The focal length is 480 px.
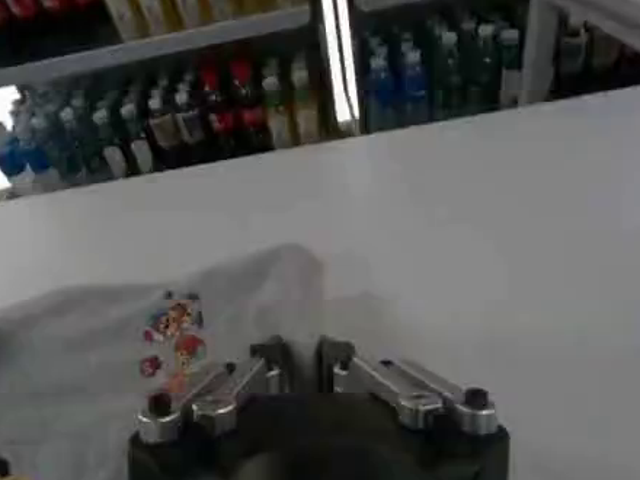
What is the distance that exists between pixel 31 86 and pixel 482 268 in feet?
4.887

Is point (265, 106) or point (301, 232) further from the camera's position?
point (265, 106)

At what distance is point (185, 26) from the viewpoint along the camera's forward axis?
1050 mm

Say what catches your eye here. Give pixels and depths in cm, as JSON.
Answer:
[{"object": "grey fabric", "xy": [80, 380], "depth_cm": 22.8}]

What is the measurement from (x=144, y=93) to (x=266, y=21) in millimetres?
406

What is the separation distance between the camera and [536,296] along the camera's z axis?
0.263 meters

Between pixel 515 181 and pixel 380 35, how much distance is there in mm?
1020

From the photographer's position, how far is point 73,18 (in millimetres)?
1031

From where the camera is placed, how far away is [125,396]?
0.704 ft

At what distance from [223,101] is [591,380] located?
106.0 cm

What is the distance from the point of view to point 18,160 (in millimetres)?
1209

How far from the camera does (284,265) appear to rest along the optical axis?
26.9cm

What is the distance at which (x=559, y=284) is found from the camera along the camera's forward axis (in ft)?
0.876

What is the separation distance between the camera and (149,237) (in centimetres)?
35.4

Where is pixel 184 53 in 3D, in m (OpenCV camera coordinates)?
(-0.364, -0.497, 1.269)

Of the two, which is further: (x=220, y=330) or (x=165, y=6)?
(x=165, y=6)

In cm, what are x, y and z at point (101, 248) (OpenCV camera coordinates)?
(-16.6, 0.6, 35.4)

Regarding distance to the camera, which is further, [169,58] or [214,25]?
[169,58]
